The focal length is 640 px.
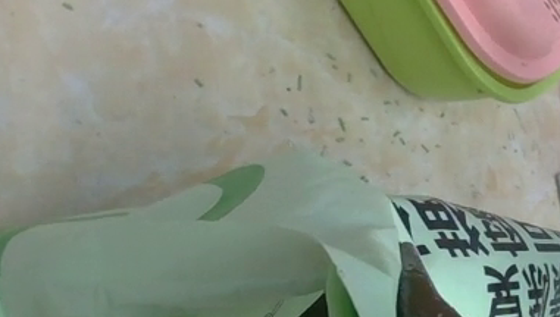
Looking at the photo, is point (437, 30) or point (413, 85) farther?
point (413, 85)

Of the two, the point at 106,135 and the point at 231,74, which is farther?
the point at 231,74

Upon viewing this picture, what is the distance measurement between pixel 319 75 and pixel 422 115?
9.2cm

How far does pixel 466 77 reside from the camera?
36.9cm

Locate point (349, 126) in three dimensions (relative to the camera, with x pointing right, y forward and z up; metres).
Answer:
(0.045, 0.404, 0.020)

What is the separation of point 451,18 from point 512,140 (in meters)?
0.197

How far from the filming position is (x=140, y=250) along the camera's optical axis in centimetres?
16.1

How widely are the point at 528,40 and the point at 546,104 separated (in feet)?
0.708

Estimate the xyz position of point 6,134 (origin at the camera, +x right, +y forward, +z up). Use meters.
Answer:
(-0.114, 0.290, 0.010)

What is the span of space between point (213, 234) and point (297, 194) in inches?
0.81

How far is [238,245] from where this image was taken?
142 mm

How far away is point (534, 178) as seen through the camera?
1.685 ft

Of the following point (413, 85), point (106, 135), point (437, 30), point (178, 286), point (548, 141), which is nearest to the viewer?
point (178, 286)

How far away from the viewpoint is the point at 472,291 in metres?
0.173

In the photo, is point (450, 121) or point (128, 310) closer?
point (128, 310)

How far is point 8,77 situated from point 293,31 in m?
0.166

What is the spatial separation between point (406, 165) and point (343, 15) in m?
0.109

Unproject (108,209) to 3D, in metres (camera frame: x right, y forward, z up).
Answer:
(-0.077, 0.306, -0.023)

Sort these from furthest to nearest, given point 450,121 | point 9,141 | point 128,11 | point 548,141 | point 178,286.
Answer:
point 548,141 → point 450,121 → point 128,11 → point 9,141 → point 178,286

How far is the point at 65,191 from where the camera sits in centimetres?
29.8

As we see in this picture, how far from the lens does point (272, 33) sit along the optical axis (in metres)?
0.388

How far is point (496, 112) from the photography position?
1.654ft

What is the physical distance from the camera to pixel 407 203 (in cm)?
17.7
